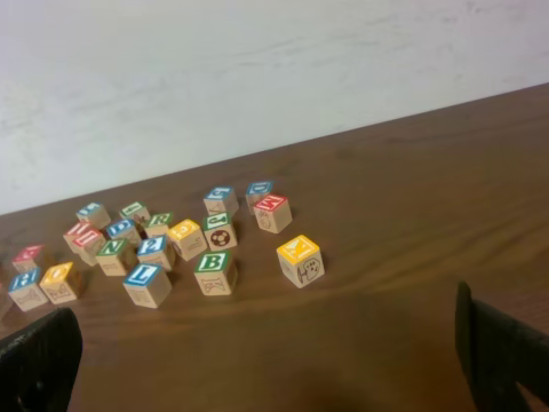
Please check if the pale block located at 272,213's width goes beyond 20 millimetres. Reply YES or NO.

YES.

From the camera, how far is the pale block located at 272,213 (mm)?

~401 millimetres.

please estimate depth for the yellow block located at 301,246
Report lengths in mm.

~333 millimetres.

